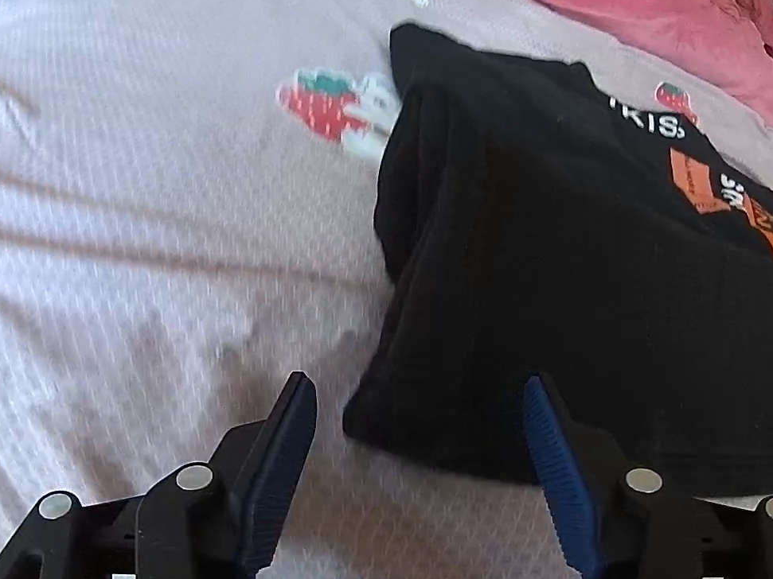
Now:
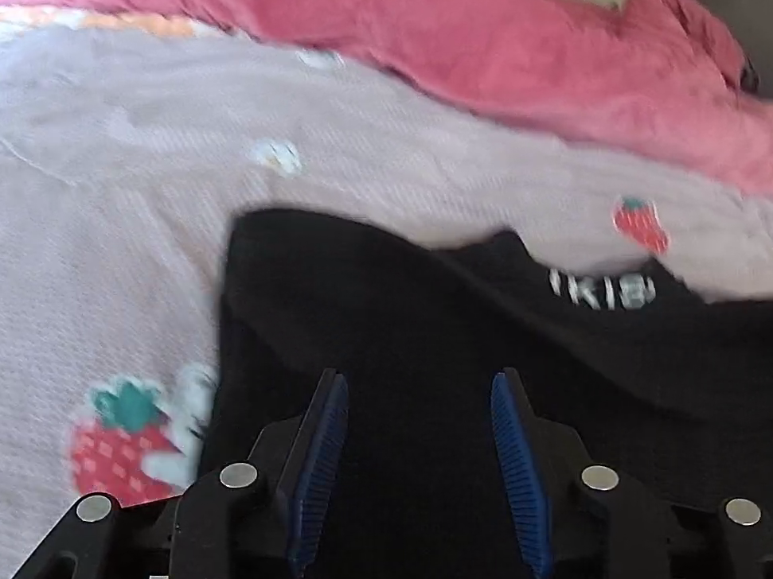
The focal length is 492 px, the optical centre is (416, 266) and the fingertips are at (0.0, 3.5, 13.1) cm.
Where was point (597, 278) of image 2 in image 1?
[643, 112]
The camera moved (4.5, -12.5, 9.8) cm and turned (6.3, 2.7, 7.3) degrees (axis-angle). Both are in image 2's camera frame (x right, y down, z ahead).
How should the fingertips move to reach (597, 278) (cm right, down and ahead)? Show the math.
In image 1: (643, 112)
Lens distortion: too large to triangulate
Depth by eye: about 31.5 cm
Right of the camera: about 12.2 cm
Down from the camera: about 0.8 cm
Offset = (right, down, depth) - fingertips = (12.2, 0.8, 31.5) - (0.0, 3.5, 13.1) = (12.2, -2.7, 18.4) cm
Would closing now pinch that exact spot? no
